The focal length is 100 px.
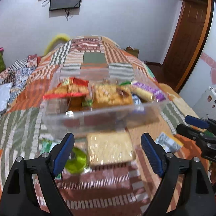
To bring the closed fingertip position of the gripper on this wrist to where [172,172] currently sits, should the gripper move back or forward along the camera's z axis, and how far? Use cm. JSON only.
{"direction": "back", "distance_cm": 8.1}

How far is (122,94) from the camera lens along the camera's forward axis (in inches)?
7.45

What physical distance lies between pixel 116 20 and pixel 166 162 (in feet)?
5.686

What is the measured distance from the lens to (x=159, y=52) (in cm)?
182.8

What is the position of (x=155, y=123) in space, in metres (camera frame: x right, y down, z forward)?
(0.125, 0.041, 0.247)

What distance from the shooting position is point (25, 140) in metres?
0.171

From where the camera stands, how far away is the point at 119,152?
0.484 feet

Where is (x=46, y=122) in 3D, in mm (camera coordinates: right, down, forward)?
(-97, 23, 140)

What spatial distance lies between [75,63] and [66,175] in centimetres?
41.9

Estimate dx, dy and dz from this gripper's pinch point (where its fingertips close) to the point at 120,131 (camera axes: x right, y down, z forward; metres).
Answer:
(0.027, 0.017, 0.088)

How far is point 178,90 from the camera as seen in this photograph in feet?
3.950

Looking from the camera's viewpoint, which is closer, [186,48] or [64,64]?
[64,64]

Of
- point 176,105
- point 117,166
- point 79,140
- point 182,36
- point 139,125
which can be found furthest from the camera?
point 182,36

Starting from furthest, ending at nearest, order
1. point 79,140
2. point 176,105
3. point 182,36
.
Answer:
point 182,36, point 176,105, point 79,140

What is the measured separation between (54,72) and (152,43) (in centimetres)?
203.6

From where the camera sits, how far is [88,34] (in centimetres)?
119.8

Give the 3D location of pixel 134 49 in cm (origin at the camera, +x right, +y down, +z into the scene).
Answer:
(39.9, -87.6, 131.4)

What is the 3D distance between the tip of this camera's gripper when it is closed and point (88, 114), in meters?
0.047

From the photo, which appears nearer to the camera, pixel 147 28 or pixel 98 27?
pixel 98 27

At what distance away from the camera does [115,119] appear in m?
0.193

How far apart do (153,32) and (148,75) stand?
65.81 inches

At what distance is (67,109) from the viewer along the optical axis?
0.208 m

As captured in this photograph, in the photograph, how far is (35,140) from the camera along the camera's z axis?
181 millimetres

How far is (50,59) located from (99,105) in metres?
0.485

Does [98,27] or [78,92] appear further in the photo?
[98,27]

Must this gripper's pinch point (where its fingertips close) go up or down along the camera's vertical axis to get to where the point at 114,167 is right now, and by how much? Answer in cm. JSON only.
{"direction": "down", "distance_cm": 7.2}

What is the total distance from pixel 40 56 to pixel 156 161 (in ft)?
3.496
